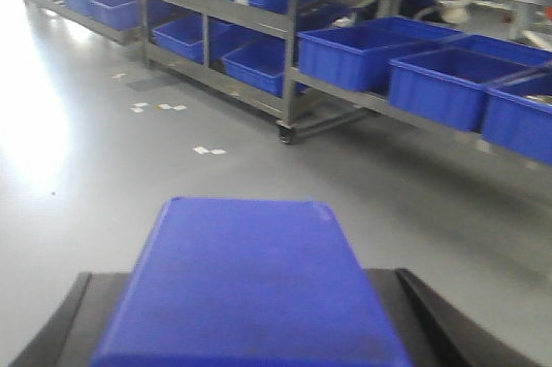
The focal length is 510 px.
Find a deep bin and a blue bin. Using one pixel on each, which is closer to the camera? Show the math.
Deep bin: pixel (536, 129), depth ~ 152.3 cm
Blue bin: pixel (249, 325), depth ~ 7.6 cm
Compare the depths: 7.6 < 152.3
Closer: blue bin
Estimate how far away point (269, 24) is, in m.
2.343
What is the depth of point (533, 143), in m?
1.540
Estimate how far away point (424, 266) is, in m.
1.688
